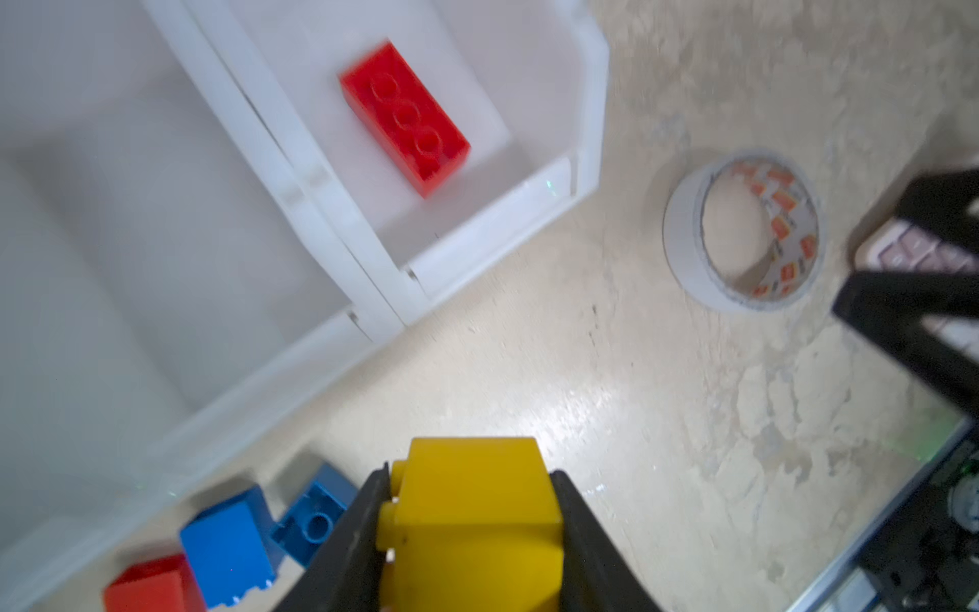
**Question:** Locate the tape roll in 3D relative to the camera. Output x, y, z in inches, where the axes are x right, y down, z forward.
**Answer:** (7.4, -2.8, 8.5)

